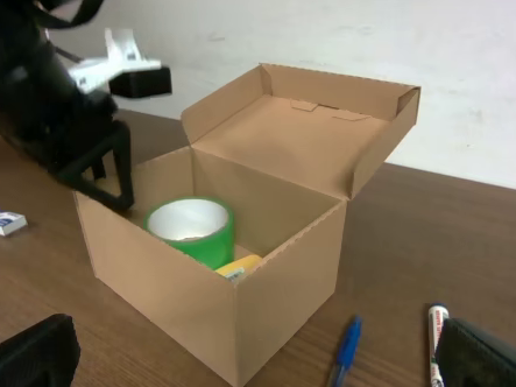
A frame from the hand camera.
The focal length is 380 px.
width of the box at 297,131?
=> 301 mm
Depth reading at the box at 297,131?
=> 395 mm
